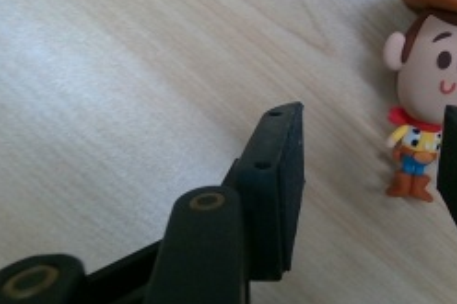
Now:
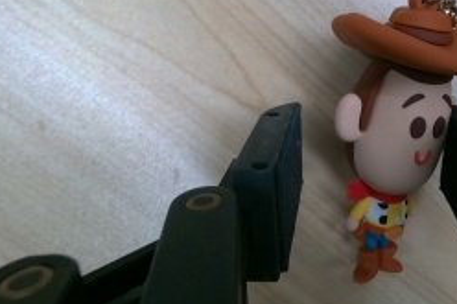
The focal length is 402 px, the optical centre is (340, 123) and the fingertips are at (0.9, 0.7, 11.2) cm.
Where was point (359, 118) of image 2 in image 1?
[401, 52]
